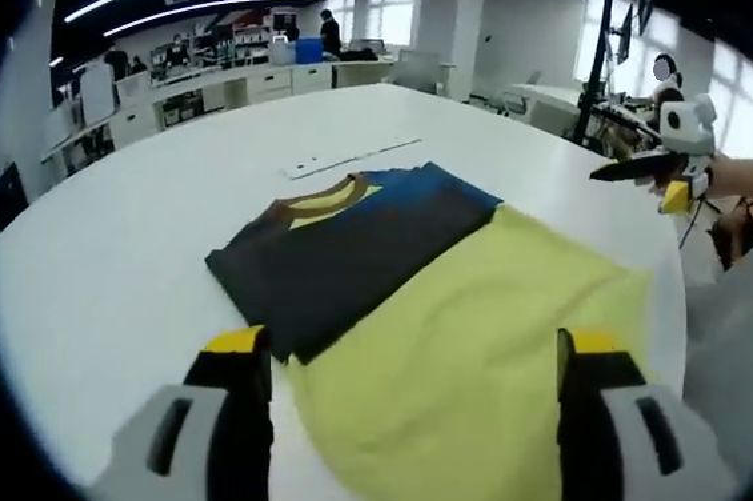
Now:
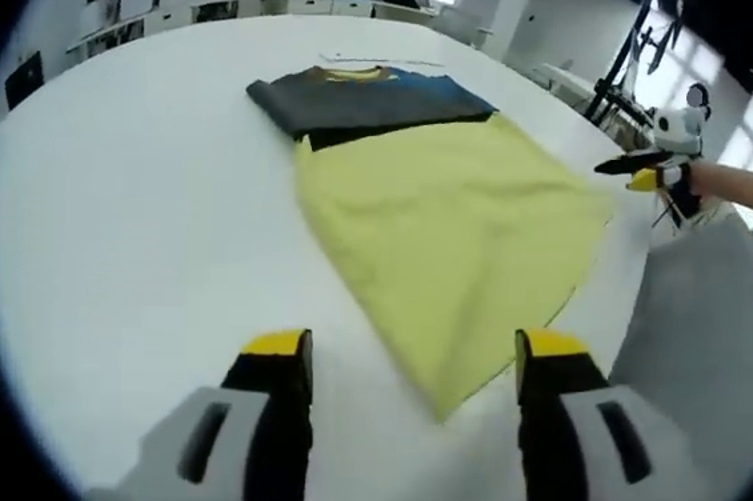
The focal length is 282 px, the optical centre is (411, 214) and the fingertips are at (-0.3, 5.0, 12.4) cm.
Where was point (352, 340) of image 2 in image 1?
out of view
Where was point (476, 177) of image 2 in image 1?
[504, 332]
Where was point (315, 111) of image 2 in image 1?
[295, 302]
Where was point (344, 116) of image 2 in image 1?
[332, 298]
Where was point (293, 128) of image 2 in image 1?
[277, 348]
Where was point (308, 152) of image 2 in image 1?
[299, 370]
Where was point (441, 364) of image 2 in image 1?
out of view
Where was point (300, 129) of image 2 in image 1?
[285, 349]
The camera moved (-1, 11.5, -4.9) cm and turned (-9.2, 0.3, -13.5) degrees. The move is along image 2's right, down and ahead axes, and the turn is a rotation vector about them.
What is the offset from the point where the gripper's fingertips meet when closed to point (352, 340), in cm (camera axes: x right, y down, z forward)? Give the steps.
In image 1: out of view, so can't triangulate
Depth by eye ≈ 13.8 cm
Right of the camera ≈ -3.1 cm
Down from the camera ≈ 6.8 cm
From the fingertips = (right, down, depth) − fingertips = (-3.1, 6.8, 13.8) − (-0.3, 5.0, 12.4) = (-2.8, 1.8, 1.4) cm
Between the fingers? maybe
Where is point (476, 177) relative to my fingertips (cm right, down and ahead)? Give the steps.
In image 1: (504, 332)
Lens distortion: too large to triangulate
Depth by eye ≈ 27.4 cm
Right of the camera ≈ 6.5 cm
Down from the camera ≈ -3.6 cm
From the fingertips = (right, down, depth) − fingertips = (6.5, -3.6, 27.4) − (-0.3, 5.0, 12.4) = (6.8, -8.6, 15.0) cm
Between the fingers? no
